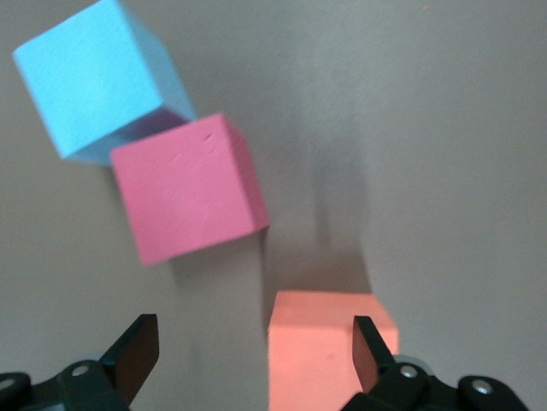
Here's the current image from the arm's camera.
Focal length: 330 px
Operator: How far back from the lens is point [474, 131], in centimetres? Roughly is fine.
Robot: That's 20 centimetres.
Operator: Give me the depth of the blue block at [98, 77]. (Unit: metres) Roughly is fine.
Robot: The blue block at [98, 77] sits about 0.16 metres away.
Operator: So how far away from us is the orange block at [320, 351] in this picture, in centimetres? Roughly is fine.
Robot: The orange block at [320, 351] sits about 16 centimetres away.
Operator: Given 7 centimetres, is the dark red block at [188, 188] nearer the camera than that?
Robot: no
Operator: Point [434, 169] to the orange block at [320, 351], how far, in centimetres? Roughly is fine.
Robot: 13 centimetres
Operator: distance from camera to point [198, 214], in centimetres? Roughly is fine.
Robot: About 16 centimetres from the camera.
